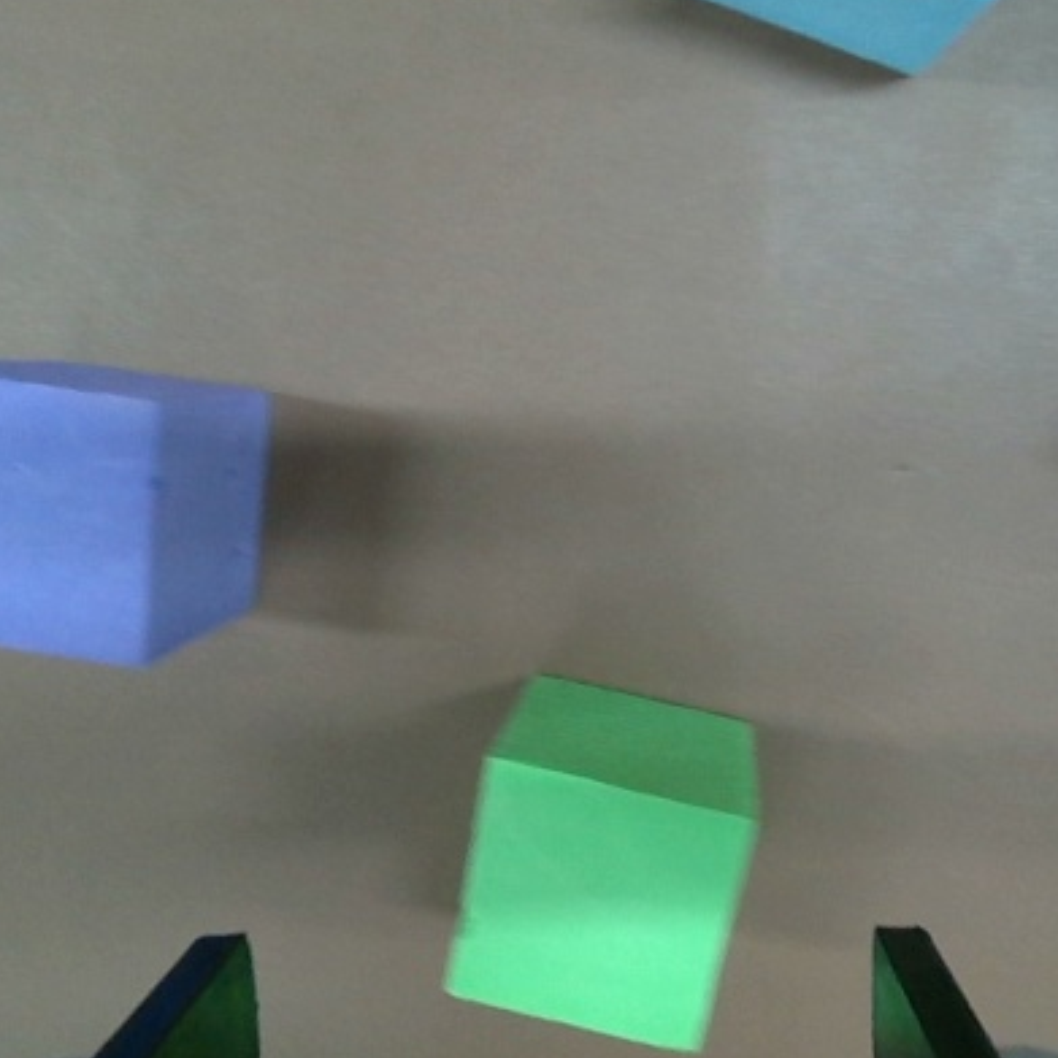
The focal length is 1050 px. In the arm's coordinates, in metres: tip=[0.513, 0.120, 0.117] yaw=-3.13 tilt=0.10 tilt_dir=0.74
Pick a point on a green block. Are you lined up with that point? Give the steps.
Green block: at (602, 859)
Spot straight below the gripper: (598, 813)
Gap right in the picture ≈ 0.001 m
Gap up in the picture ≈ -0.010 m
Picture right, in the arm's axes = (cos(yaw), sin(yaw)) = (cos(-3.13), sin(-3.13)) = (-1.000, -0.012)
Picture up, in the arm's axes = (-sin(yaw), cos(yaw)) = (0.012, -1.000)
Move = gap right * picture right + gap up * picture up = 0.001 * (-1.000, -0.012) + (-0.010) * (0.012, -1.000) = (-0.001, 0.010) m
Target = tip + move = (0.513, 0.120) + (-0.001, 0.010) = (0.512, 0.130) m
Distance to move = sqrt((-0.001)^2 + 0.010^2) = 0.010 m
Lined up (within 0.02 m)? 0.010 < 0.02, so yes
